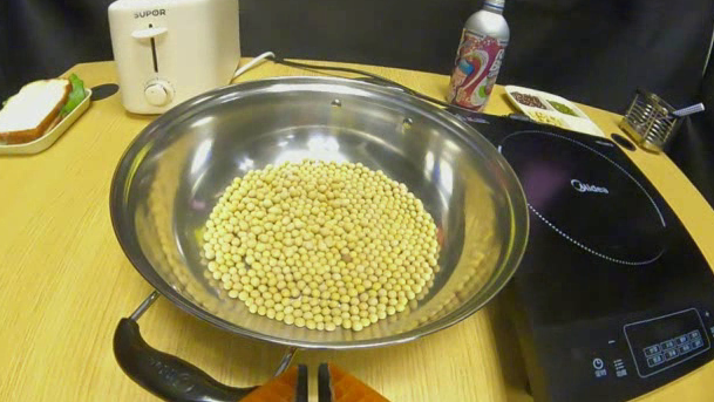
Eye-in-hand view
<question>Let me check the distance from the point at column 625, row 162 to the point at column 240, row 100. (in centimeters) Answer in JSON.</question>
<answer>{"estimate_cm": 42.0}</answer>
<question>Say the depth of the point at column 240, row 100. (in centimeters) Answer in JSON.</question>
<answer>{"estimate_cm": 27.8}</answer>
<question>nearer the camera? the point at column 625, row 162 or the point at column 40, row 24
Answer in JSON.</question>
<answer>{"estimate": "point at column 625, row 162"}</answer>
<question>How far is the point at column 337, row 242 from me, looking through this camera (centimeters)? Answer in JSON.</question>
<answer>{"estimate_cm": 24.9}</answer>
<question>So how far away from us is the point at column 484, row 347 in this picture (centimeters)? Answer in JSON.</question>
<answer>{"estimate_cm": 21.5}</answer>
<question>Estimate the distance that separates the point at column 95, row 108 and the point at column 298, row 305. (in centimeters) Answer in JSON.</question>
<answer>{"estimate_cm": 39.4}</answer>
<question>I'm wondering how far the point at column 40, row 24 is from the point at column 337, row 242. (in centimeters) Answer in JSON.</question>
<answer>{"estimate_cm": 74.4}</answer>
